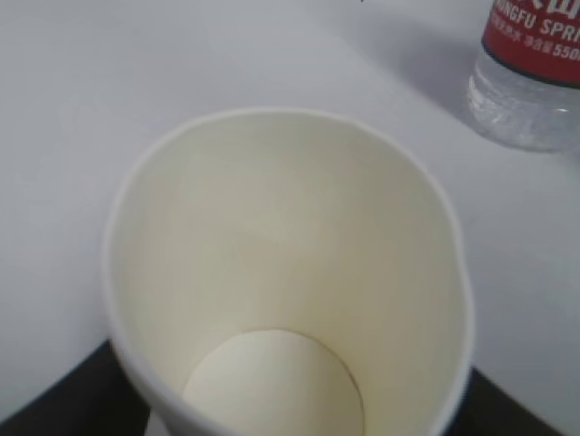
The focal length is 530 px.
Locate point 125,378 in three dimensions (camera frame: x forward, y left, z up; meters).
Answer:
(0.098, 0.030, -0.030)

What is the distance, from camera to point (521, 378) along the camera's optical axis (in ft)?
0.558

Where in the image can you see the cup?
(288,302)

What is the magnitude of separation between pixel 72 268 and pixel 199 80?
133 mm

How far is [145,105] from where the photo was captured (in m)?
0.262

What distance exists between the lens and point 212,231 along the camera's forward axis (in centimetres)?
13.1

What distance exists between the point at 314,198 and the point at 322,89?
0.164m

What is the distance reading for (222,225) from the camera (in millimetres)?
132

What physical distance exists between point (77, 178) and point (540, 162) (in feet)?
0.675

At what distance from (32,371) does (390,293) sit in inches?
4.36

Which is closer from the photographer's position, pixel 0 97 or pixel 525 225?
pixel 525 225

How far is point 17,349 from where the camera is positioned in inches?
6.51

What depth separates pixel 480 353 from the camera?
0.175 metres

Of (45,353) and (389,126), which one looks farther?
(389,126)

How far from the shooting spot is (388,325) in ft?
0.436

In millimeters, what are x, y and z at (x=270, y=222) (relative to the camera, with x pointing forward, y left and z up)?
(137, 5, -1)

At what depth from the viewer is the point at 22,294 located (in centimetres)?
18.0

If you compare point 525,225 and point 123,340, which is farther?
point 525,225
